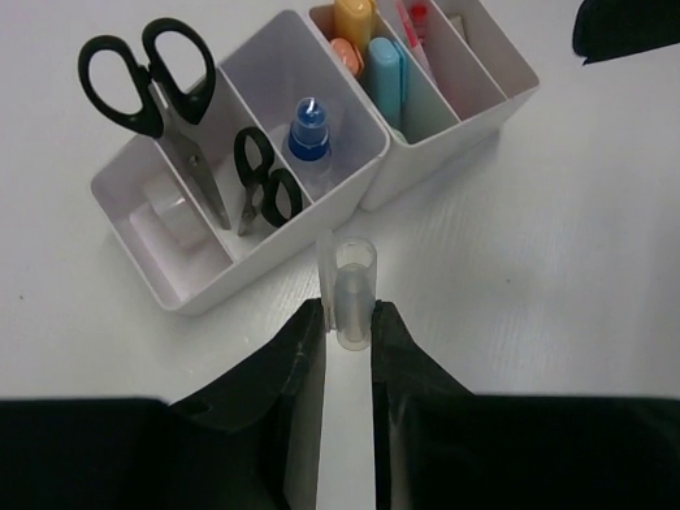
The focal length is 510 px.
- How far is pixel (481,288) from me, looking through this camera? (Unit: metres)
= 0.384
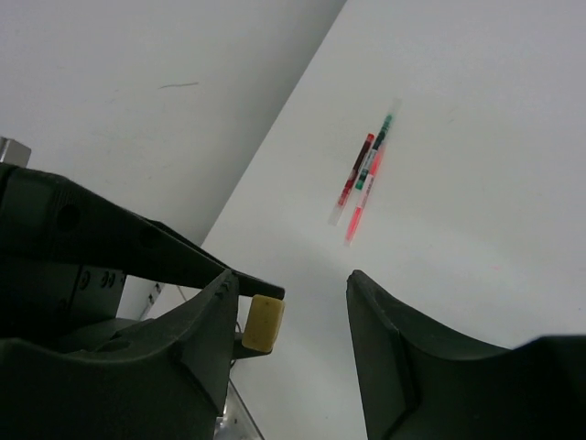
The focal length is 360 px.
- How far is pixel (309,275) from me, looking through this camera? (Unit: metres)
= 0.497
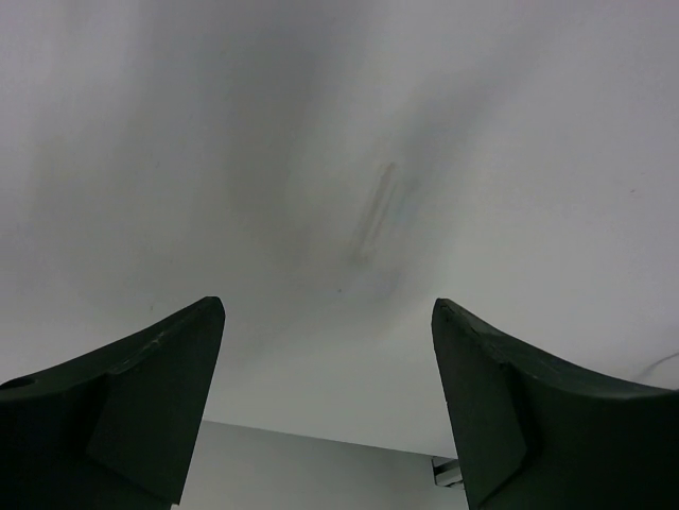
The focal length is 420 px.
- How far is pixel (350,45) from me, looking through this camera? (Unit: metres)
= 0.112
